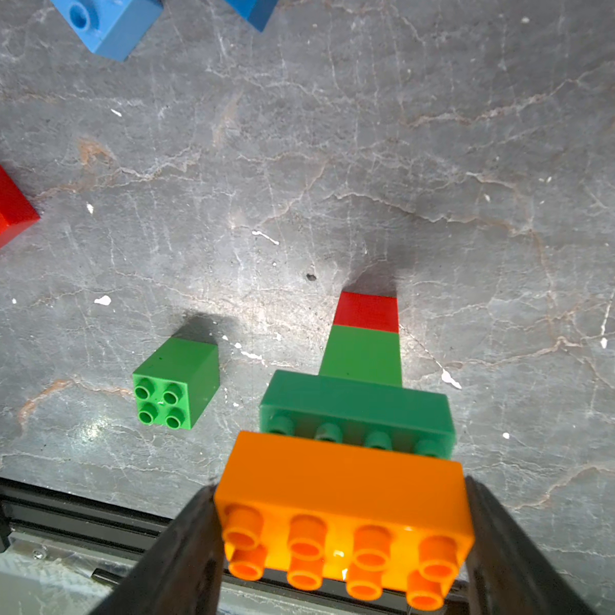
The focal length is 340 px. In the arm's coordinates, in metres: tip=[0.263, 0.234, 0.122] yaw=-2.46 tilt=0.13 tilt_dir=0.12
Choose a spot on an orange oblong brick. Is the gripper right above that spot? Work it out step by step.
Orange oblong brick: at (342, 494)
Going straight down, the gripper lands at: (344, 503)
Offset right in the image ≈ 0.000 m
Offset up in the image ≈ 0.010 m
Image right, in the arm's axes = (cos(yaw), sin(yaw)) = (cos(-2.46), sin(-2.46)) = (-0.777, -0.630)
Image up, in the arm's axes = (-sin(yaw), cos(yaw)) = (0.630, -0.777)
Move = offset right · image right + offset up · image up = 0.000 · (-0.777, -0.630) + 0.010 · (0.630, -0.777) = (0.006, -0.008) m
New position = tip + move = (0.263, 0.234) + (0.006, -0.008) = (0.269, 0.226) m
Distance to move = √(0.006² + (-0.008)²) = 0.010 m
Lined up (within 0.02 m)? 0.010 < 0.02, so yes
